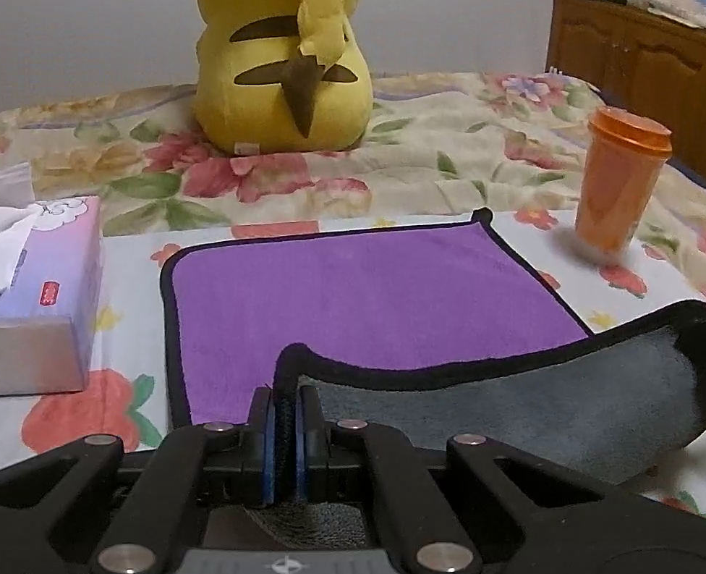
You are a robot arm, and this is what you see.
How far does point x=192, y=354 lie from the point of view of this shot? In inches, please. approx. 12.4 inches
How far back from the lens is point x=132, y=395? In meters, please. approx. 0.285 meters
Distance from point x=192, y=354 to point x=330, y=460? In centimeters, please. approx. 23.6 centimeters
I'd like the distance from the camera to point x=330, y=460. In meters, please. approx. 0.100 meters
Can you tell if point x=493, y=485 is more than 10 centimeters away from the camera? no
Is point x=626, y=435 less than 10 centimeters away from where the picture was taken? no
